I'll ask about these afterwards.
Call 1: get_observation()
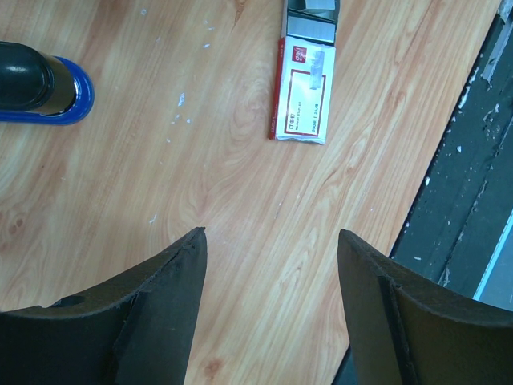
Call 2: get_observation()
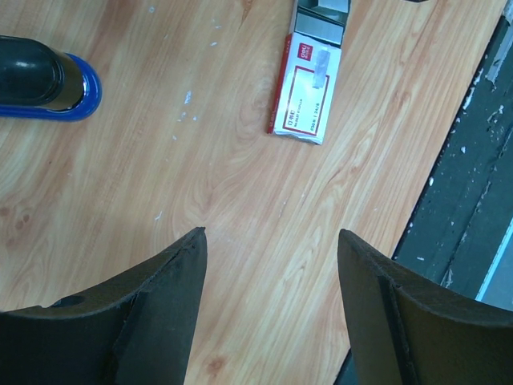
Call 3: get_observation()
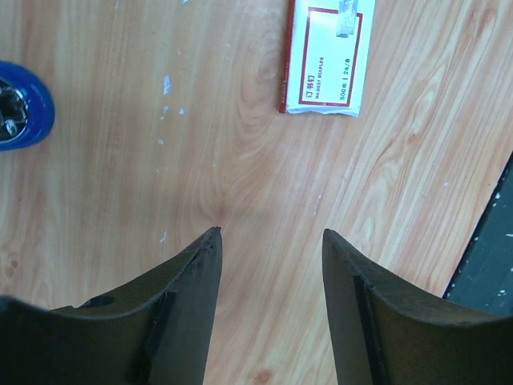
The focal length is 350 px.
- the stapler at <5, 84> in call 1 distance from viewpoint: 0.14 m
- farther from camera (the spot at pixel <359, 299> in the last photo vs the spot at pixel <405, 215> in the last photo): the spot at pixel <405, 215> in the last photo
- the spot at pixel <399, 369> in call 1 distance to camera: 0.07 m
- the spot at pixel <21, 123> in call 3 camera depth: 0.15 m
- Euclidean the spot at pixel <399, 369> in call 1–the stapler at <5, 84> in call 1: 0.17 m
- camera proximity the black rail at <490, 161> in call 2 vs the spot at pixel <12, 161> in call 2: the spot at pixel <12, 161> in call 2
